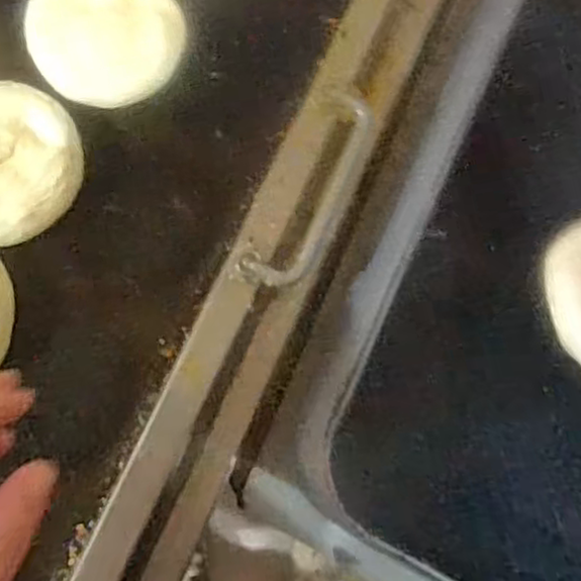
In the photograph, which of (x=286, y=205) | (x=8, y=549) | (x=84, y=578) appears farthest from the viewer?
(x=286, y=205)

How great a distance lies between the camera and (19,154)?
382mm

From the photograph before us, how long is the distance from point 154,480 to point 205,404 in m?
0.047

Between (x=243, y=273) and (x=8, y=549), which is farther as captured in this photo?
(x=243, y=273)

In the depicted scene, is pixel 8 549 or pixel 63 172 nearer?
pixel 8 549

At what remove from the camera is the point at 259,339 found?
1.371ft

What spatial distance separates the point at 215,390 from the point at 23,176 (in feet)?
0.538

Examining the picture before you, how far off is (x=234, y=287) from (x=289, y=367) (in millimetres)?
105

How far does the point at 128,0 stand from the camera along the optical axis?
410 millimetres

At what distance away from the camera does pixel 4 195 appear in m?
0.378

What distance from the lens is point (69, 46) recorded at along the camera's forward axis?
0.398 meters

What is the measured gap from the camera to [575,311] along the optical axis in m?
0.434

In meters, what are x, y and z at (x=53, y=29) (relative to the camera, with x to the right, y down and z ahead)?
(-0.148, -0.161, 0.394)

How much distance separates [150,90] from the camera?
41.7 cm

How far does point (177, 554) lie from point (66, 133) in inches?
9.52

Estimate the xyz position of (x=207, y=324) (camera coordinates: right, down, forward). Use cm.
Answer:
(-4.8, 1.7, 39.8)

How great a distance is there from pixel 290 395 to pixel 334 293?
73mm

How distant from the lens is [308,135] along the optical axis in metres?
0.425

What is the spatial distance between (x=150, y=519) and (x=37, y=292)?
135mm

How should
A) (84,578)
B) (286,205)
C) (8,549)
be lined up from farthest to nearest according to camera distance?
(286,205), (84,578), (8,549)

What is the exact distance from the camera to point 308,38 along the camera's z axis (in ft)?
1.490

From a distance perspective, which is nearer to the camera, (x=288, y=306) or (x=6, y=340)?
(x=6, y=340)

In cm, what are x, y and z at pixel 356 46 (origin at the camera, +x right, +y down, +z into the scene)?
(4.2, -15.7, 43.6)
